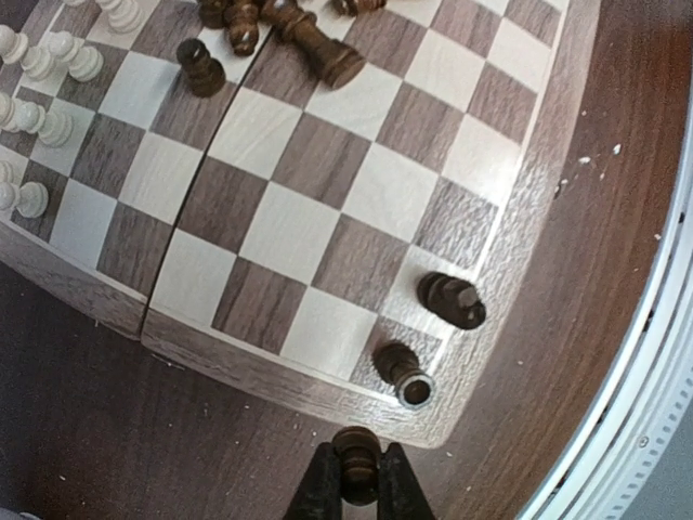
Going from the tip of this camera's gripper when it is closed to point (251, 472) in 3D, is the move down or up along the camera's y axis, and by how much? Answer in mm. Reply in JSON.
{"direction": "down", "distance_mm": 55}

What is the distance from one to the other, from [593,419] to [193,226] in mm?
259

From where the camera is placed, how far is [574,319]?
18.5cm

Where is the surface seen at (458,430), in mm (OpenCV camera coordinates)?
(56, 87, 182)

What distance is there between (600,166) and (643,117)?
0.066 meters

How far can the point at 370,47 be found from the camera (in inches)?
5.19

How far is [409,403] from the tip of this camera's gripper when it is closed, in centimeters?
3.0

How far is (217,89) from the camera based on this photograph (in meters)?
0.123

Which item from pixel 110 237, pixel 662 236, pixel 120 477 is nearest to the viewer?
pixel 110 237

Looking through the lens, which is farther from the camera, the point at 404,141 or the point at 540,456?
the point at 540,456

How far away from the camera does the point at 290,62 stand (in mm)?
128

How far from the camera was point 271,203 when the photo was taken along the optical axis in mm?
133

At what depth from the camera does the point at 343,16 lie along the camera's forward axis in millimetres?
129

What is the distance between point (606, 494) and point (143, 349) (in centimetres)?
33.8

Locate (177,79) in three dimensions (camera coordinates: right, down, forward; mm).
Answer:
(-73, -78, 123)

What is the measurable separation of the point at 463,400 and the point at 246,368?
9.5cm

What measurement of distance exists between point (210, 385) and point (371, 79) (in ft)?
0.512

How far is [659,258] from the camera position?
19.1cm

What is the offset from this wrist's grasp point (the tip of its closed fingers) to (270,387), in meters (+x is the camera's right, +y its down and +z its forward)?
(-0.036, -0.006, 0.047)

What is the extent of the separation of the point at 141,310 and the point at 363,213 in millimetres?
98

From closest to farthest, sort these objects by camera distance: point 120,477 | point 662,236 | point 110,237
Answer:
point 110,237 < point 120,477 < point 662,236

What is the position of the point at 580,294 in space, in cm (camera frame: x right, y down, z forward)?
(13.0, 1.3, 18.4)

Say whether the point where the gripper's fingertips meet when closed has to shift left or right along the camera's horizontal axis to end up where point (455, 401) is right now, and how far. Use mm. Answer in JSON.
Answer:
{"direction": "right", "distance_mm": 43}

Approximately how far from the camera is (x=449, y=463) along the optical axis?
18.3cm

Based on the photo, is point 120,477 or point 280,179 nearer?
point 280,179

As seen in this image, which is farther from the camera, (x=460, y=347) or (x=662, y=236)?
(x=662, y=236)

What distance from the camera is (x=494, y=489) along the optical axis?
19.0 cm
